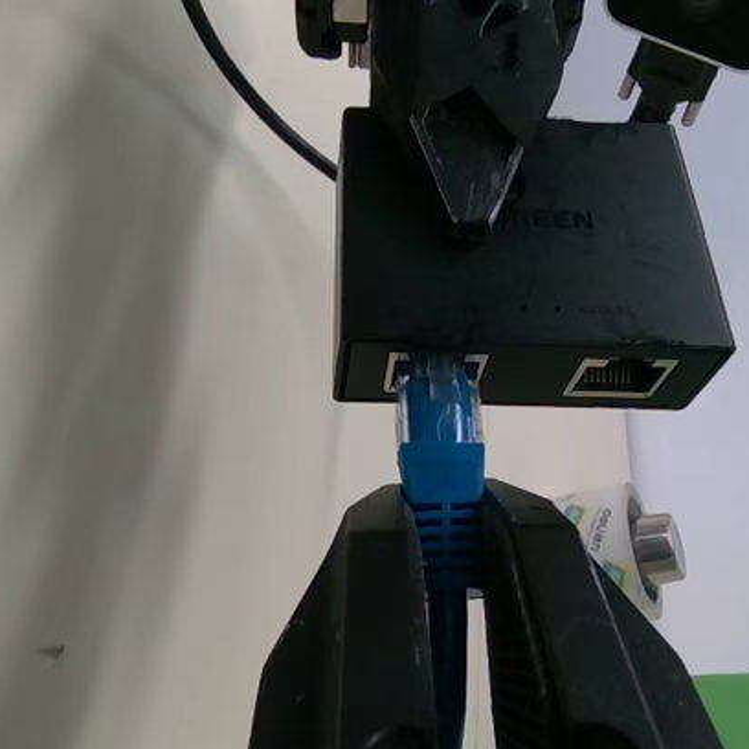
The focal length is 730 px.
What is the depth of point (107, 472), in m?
0.192
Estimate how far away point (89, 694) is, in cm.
17.2
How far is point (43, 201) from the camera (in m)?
0.194
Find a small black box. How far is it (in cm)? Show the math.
Position in the image: (588, 303)
Edge pixels: (338, 254), (711, 263)
Size in pixels = √((711 - 338)² + (263 - 254)²) = 373 px
Physical size ≈ 5.8 cm
Distance = focal length · physical size / size in pixels = 730 · 5.8 / 373 = 11.4 cm
